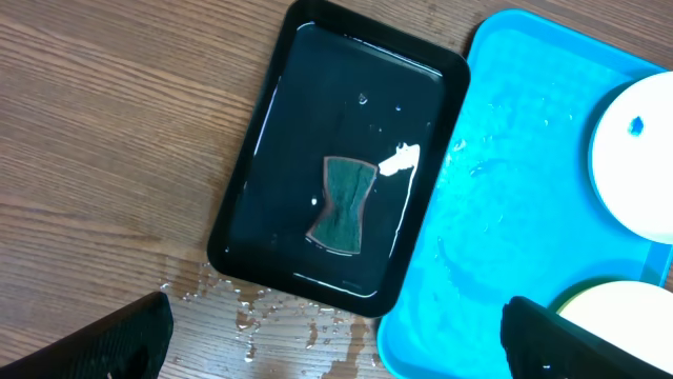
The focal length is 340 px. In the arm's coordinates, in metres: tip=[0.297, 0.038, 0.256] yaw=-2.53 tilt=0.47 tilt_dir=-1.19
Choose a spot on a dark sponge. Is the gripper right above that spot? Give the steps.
Dark sponge: pixel (342, 203)
Spot straight below the gripper: (306, 221)
Offset right in the picture ≈ 0.035 m
Offset up in the picture ≈ 0.020 m
Picture right, in the arm's axes = (cos(yaw), sin(yaw)) = (cos(-2.53), sin(-2.53)) = (-0.819, -0.574)
Picture up, in the arm's axes = (-sin(yaw), cos(yaw)) = (0.574, -0.819)
Move = offset right × picture right + offset up × picture up = 0.035 × (-0.819, -0.574) + 0.020 × (0.574, -0.819) = (-0.017, -0.036) m
New position = tip + move = (0.297, 0.038) + (-0.017, -0.036) = (0.280, 0.002) m
Length of the move = √((-0.017)² + (-0.036)²) = 0.040 m
Lined up (within 0.02 m)? 0.040 ≥ 0.02, so no
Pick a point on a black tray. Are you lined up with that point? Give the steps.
Black tray: pixel (328, 282)
Spot straight below the gripper: (306, 221)
Offset right in the picture ≈ 0.023 m
Offset up in the picture ≈ -0.064 m
Picture right, in the arm's axes = (cos(yaw), sin(yaw)) = (cos(-2.53), sin(-2.53)) = (-0.819, -0.574)
Picture up, in the arm's axes = (-sin(yaw), cos(yaw)) = (0.574, -0.819)
Move = offset right × picture right + offset up × picture up = 0.023 × (-0.819, -0.574) + (-0.064) × (0.574, -0.819) = (-0.056, 0.039) m
New position = tip + move = (0.297, 0.038) + (-0.056, 0.039) = (0.241, 0.077) m
Length of the move = √((-0.056)² + 0.039²) = 0.068 m
Lined up (within 0.02 m)? 0.068 ≥ 0.02, so no
